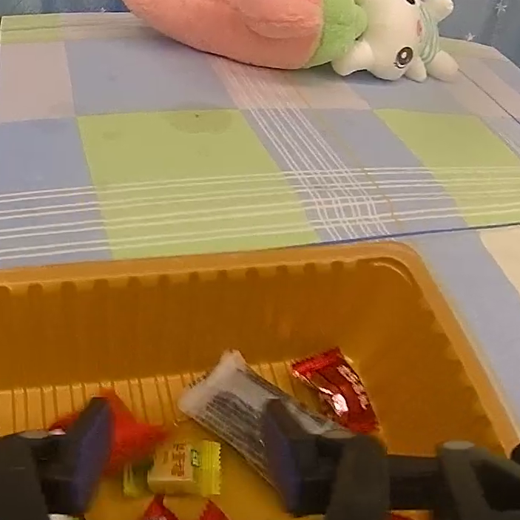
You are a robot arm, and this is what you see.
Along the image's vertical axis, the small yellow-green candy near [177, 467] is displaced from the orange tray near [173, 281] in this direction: down.
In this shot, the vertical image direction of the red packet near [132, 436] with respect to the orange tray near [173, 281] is down.
